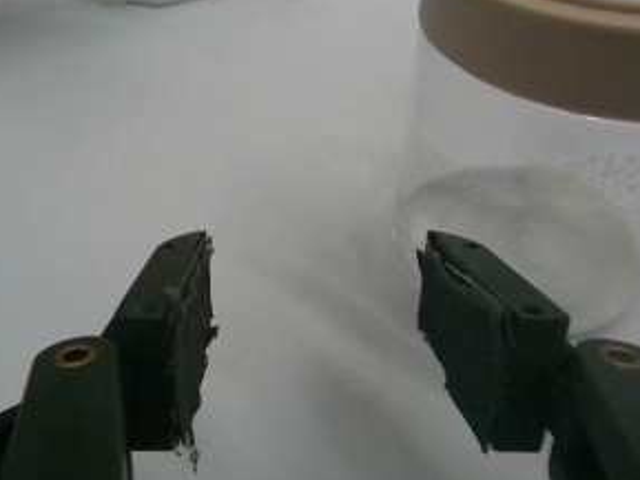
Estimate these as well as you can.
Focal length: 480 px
### Can you tell how far the surface at <58, 7> is from the camera? Tell me briefly.
The camera depth at the surface at <58, 7> is 314 mm.

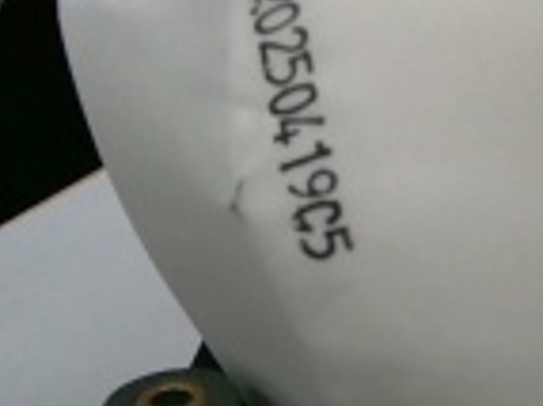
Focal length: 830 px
### Can you tell how far the surface at <248, 404> is from the camera? Tell me briefly.
The camera depth at the surface at <248, 404> is 84 mm.

